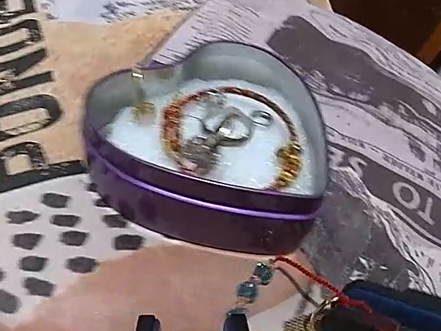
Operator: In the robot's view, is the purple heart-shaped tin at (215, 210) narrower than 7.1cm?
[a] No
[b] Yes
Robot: a
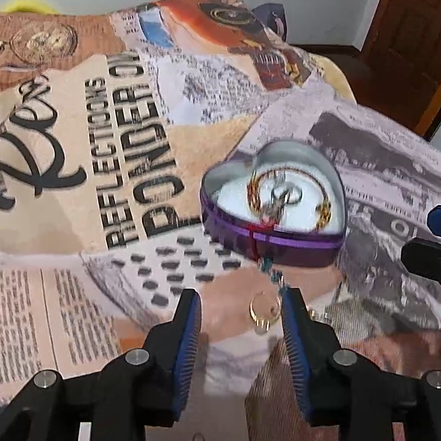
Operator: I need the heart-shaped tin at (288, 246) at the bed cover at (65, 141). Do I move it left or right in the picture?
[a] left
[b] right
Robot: a
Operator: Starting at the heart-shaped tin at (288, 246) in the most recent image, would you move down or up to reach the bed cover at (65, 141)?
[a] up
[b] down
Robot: a
